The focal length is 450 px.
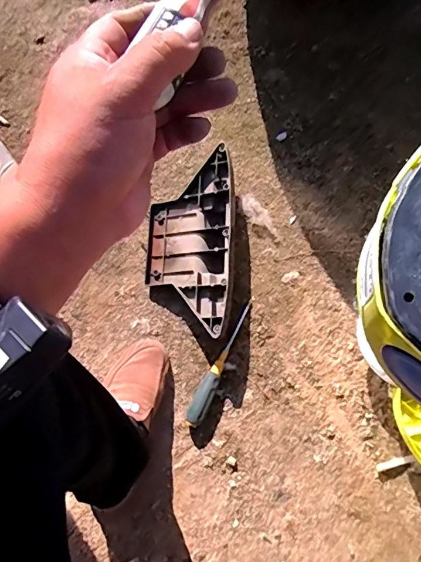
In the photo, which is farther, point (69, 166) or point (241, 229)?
point (241, 229)

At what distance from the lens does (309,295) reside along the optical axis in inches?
30.17

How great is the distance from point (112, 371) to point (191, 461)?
19.2cm

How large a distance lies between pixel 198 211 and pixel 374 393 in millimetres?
423

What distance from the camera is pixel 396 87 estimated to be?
0.817 meters

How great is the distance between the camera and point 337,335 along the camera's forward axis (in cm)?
74.6

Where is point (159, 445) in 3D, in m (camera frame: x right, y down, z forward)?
(-0.082, 0.265, 0.717)

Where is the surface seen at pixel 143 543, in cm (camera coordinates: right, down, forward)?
(-10.2, 40.2, 68.3)

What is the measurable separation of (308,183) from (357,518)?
55.9 cm

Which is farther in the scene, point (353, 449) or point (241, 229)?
point (241, 229)

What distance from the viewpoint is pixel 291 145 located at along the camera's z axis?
835mm

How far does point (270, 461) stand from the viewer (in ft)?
2.319

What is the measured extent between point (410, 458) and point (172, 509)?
37.6cm

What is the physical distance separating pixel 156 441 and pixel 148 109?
605 millimetres

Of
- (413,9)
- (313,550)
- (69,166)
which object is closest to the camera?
(69,166)

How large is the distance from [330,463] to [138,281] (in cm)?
43.4

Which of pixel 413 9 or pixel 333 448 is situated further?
pixel 413 9

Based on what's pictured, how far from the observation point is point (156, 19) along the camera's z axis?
247 mm

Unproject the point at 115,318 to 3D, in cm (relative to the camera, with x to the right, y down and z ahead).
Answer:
(-16.5, 6.5, 77.5)

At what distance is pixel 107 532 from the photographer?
68.2cm

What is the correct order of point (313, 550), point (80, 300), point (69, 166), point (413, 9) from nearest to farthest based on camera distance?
point (69, 166), point (313, 550), point (80, 300), point (413, 9)

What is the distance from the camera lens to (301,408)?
2.376ft

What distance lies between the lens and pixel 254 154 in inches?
32.93
